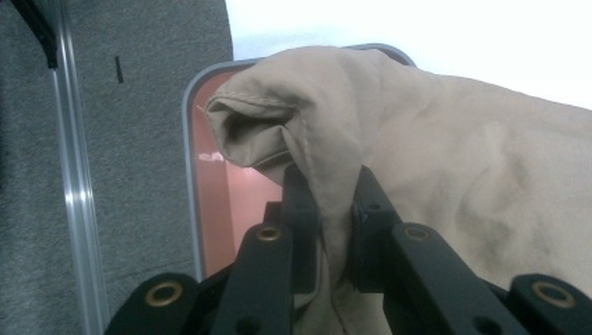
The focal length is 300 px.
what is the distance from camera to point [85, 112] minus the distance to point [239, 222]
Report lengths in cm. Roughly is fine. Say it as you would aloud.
seventy-one centimetres
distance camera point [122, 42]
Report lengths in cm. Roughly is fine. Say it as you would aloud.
one hundred five centimetres
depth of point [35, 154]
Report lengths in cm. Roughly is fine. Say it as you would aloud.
one hundred two centimetres
